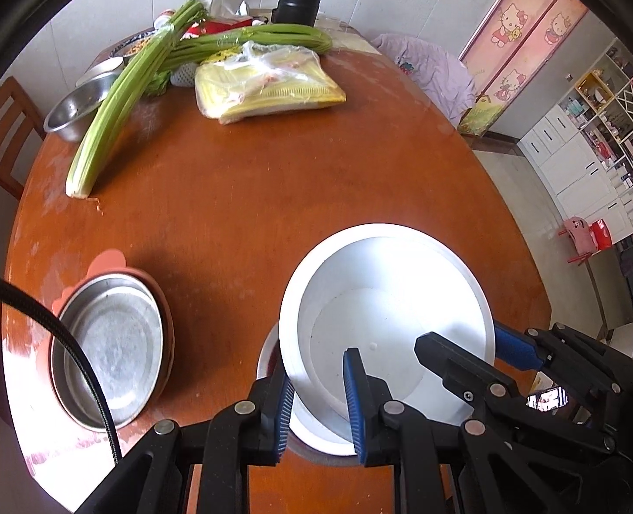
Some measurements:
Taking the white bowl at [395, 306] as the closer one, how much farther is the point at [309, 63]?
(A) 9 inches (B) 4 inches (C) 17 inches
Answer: A
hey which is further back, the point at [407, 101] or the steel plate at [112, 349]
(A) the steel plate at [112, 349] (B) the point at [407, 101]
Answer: B
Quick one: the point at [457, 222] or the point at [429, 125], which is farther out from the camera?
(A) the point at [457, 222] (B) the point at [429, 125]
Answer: B
